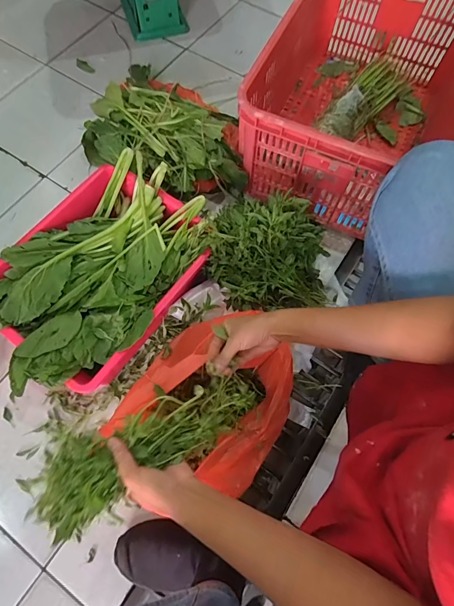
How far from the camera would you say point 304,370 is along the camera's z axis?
74.9 centimetres

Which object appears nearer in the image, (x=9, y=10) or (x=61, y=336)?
(x=61, y=336)

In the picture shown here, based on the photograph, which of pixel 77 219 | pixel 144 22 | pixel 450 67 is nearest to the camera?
pixel 77 219

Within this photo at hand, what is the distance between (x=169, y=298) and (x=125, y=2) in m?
1.134

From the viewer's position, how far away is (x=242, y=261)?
0.657 m

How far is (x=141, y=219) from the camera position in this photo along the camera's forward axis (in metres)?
0.713

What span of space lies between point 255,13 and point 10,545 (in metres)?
1.599

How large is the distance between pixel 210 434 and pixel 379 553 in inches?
8.66

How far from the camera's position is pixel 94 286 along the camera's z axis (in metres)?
0.688

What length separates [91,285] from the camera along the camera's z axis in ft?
2.210

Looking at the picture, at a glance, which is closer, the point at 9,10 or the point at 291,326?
the point at 291,326

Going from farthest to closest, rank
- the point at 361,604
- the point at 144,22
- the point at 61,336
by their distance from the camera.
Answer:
the point at 144,22, the point at 61,336, the point at 361,604

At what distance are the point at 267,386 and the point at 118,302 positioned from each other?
31.5 cm

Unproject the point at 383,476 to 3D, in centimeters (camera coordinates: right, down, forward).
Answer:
(18.1, 20.0, 40.6)

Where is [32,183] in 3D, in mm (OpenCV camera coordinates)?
(-504, -309, 914)

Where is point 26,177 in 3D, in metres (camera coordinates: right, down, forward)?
(-0.525, -0.329, 0.921)

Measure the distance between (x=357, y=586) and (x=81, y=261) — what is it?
661 millimetres

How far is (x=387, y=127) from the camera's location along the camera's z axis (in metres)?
0.972

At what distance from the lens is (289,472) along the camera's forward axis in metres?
0.669

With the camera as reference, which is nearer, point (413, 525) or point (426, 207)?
point (413, 525)

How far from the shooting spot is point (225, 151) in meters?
0.822

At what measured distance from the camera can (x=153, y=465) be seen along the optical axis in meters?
0.424

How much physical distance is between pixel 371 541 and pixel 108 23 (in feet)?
4.955
